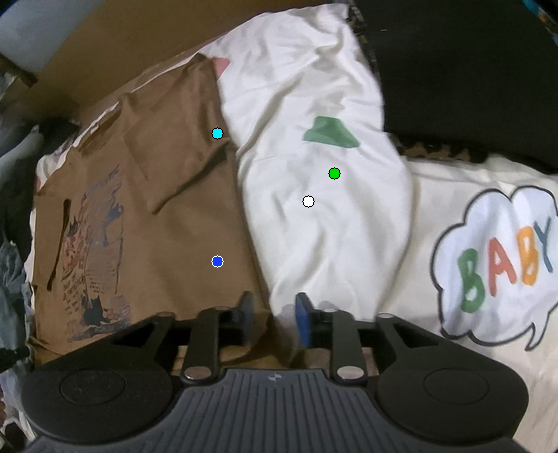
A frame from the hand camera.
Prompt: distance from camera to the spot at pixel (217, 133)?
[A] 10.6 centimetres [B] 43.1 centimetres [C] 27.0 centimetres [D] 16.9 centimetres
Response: [C] 27.0 centimetres

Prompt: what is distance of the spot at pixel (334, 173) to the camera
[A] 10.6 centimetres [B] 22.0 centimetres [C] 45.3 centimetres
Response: [B] 22.0 centimetres

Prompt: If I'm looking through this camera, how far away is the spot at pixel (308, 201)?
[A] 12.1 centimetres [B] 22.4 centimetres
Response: [B] 22.4 centimetres

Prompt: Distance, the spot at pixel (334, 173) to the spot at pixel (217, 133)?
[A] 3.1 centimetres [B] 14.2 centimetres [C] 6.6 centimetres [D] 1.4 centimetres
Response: [B] 14.2 centimetres

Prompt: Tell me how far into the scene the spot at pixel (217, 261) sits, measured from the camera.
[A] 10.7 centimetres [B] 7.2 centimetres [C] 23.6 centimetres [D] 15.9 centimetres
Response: [C] 23.6 centimetres

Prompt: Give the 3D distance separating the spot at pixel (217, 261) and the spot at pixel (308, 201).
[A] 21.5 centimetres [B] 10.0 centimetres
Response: [B] 10.0 centimetres

